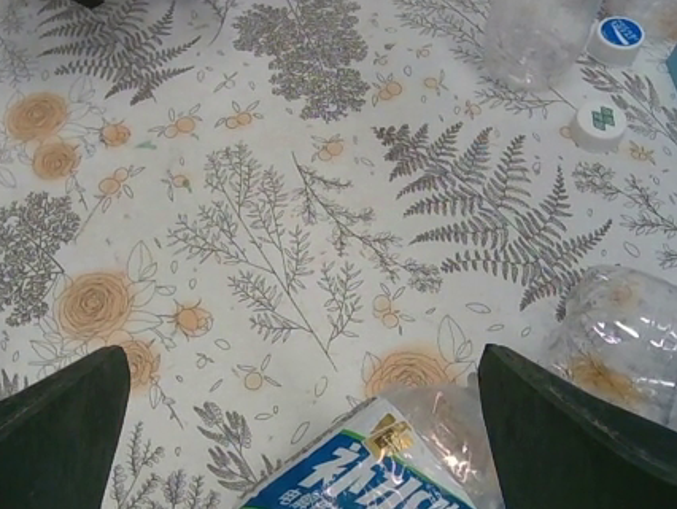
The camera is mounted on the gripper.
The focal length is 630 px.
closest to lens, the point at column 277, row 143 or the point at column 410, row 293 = the point at column 410, row 293
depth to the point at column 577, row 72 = 16 inches
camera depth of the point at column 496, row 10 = 15 inches
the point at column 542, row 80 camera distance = 15 inches
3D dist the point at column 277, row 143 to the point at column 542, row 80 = 7 inches
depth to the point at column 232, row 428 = 12 inches
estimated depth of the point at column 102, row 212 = 14 inches
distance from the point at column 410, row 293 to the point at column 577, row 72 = 8 inches
